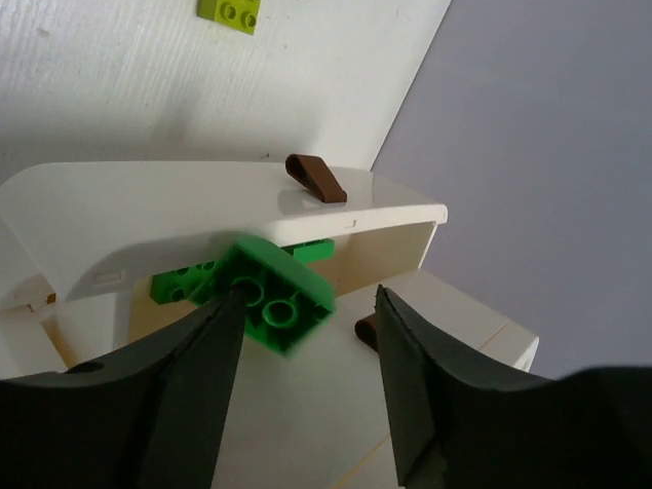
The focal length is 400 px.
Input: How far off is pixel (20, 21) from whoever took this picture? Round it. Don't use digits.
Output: twenty centimetres
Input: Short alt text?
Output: Green toy bricks and a white drawer
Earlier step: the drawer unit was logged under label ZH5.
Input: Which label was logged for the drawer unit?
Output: ZH5
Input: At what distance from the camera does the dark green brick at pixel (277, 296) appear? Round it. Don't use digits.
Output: fifteen centimetres
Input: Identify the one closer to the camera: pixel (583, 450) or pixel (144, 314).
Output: pixel (583, 450)
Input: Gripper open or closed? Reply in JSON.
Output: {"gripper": "open"}
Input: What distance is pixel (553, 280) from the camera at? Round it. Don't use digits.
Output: thirty-eight centimetres
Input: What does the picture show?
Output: A gripper's black fingers are over a white drawer unit with brown tab handles, with green toy bricks at the drawer and a lime green one on the white surface beyond.
